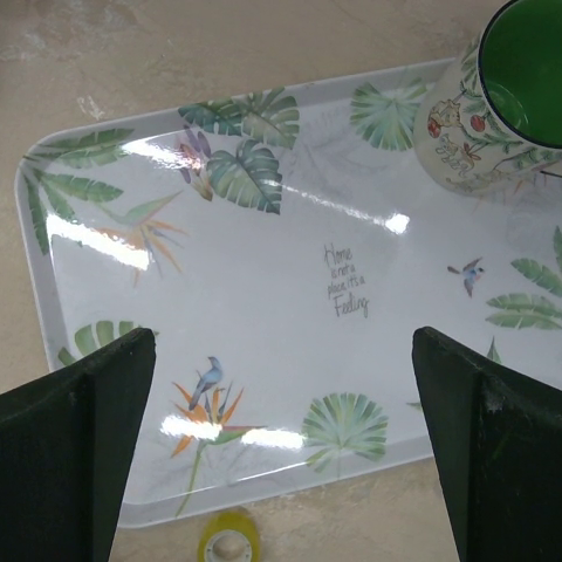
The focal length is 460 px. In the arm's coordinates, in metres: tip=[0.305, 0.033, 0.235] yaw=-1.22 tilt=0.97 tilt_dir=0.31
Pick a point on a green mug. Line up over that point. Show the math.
Green mug: at (540, 88)
Where the gripper would land: (267, 326)
Error right in the picture ≈ 0.206 m
Error up in the picture ≈ 0.180 m
Picture right, in the arm's axes = (cos(yaw), sin(yaw)) = (cos(-1.22), sin(-1.22)) = (0.344, -0.939)
Picture up, in the arm's axes = (-sin(yaw), cos(yaw)) = (0.939, 0.344)
Move = error right × picture right + error up × picture up = 0.206 × (0.344, -0.939) + 0.180 × (0.939, 0.344) = (0.240, -0.132) m
Target = tip + move = (0.305, 0.033) + (0.240, -0.132) = (0.545, -0.099) m
Length of the move = √(0.240² + (-0.132)²) = 0.274 m
Lined up to begin with (within 0.02 m)? 0.274 ≥ 0.02, so no
